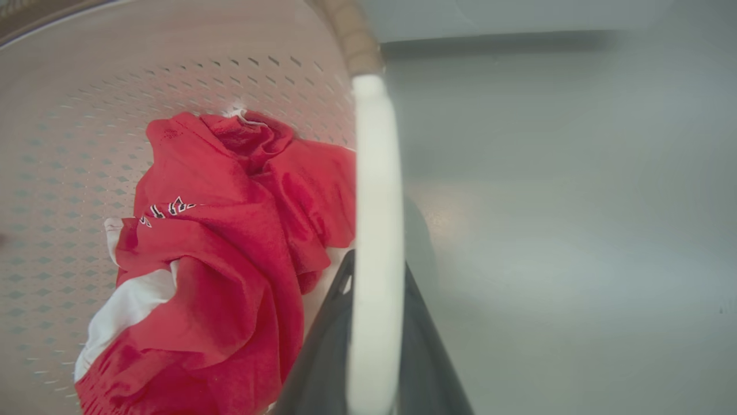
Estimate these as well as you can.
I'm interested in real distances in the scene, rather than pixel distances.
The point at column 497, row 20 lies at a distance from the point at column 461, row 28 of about 0.8 in.
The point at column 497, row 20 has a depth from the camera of 6.1 in.
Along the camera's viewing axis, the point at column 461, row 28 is 6.5 in out.
